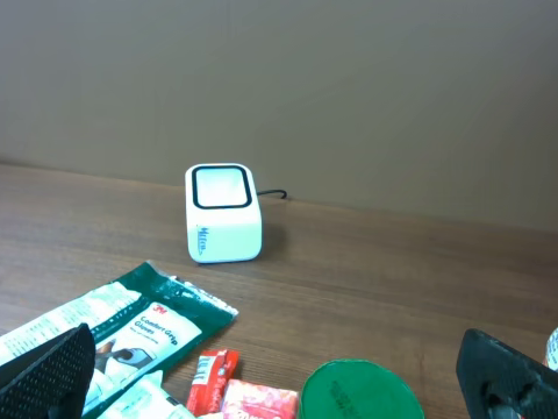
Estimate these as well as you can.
From the camera, how far is the surface at (310, 236) in cm?
Answer: 53.4
From the camera, how far is the surface at (489, 307) in cm?
Answer: 41.2
From the camera, how far is the surface at (390, 306) in cm?
Answer: 40.4
